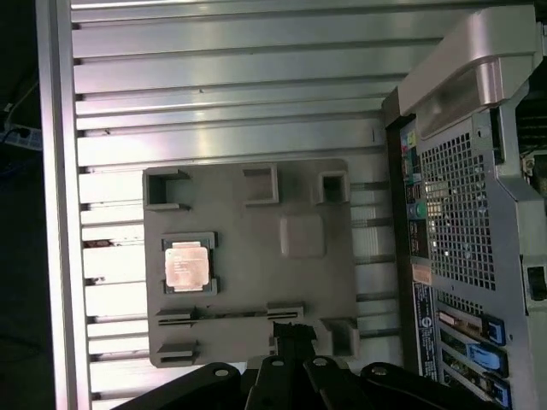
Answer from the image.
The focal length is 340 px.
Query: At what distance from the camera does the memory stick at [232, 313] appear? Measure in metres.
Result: 0.352 metres
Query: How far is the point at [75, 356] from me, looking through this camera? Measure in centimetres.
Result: 35.1 centimetres
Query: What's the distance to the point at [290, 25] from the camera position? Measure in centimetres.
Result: 37.2 centimetres
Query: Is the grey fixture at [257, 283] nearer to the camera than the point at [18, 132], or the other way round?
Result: the grey fixture at [257, 283]
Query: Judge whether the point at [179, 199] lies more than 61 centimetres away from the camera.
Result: no
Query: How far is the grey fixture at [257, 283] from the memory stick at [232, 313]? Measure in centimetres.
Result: 4.2 centimetres
